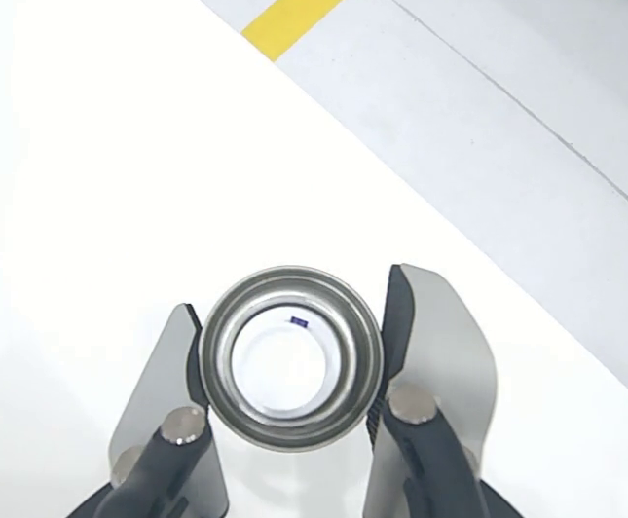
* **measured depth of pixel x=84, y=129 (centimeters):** 23.5
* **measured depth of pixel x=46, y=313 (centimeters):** 22.1
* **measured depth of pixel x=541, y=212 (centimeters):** 86.7
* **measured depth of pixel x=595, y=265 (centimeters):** 84.0
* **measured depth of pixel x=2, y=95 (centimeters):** 23.9
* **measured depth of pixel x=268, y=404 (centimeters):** 9.6
